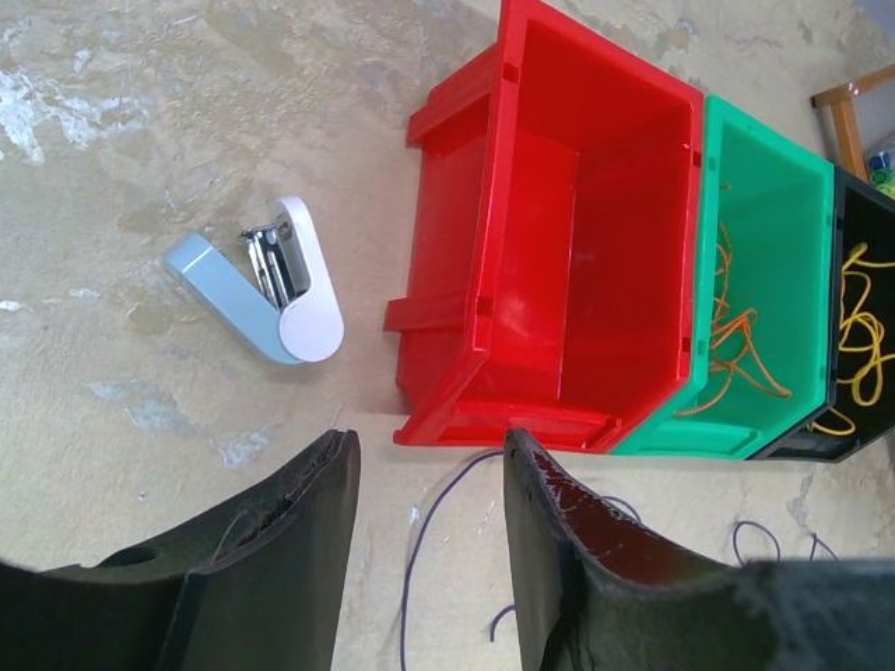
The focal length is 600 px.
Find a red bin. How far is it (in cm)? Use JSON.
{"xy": [540, 318], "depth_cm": 32.9}
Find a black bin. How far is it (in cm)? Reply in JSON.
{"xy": [877, 222], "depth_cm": 40.3}
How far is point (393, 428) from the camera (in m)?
0.28
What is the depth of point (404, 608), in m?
0.28
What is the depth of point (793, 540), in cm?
46.1
